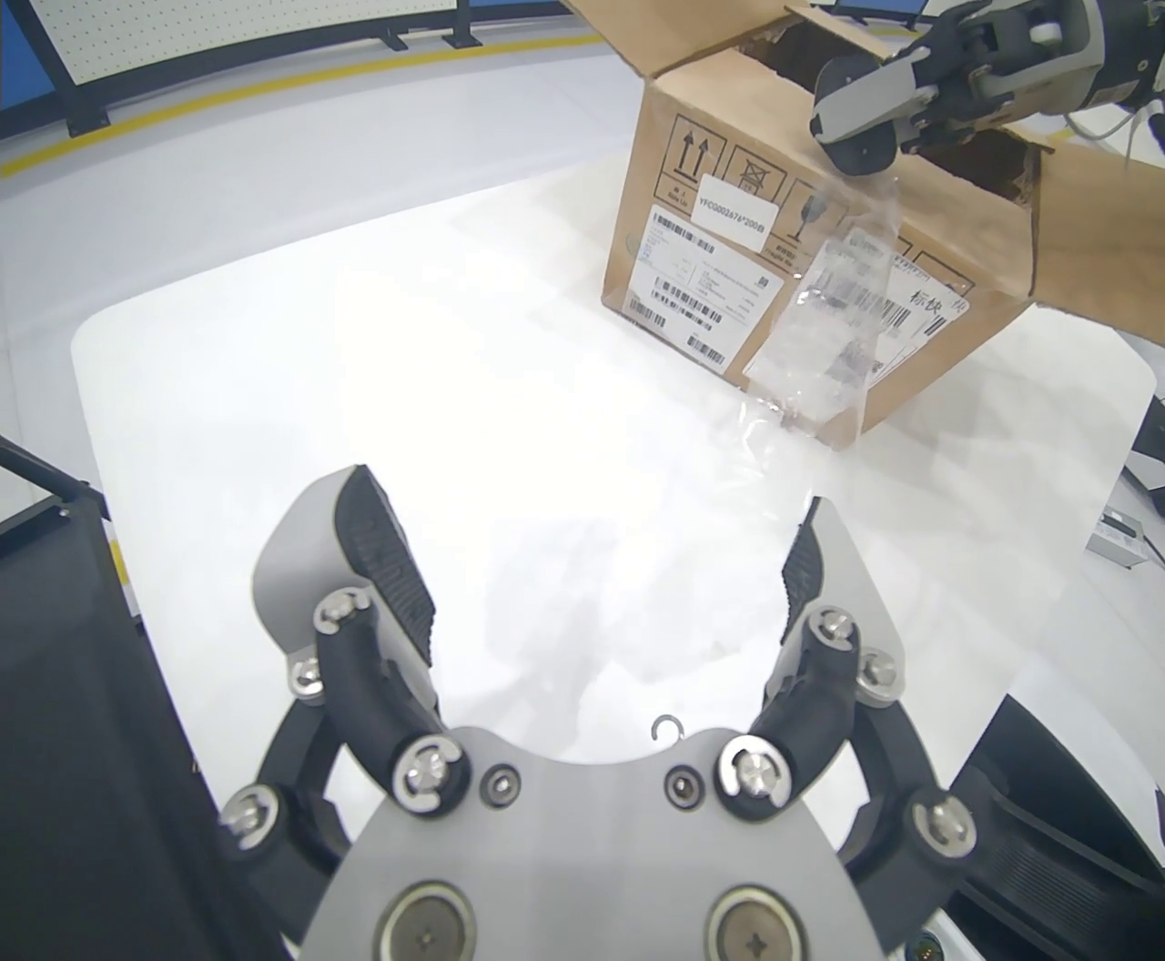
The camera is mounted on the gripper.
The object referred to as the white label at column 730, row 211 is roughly 5.0 cm long.
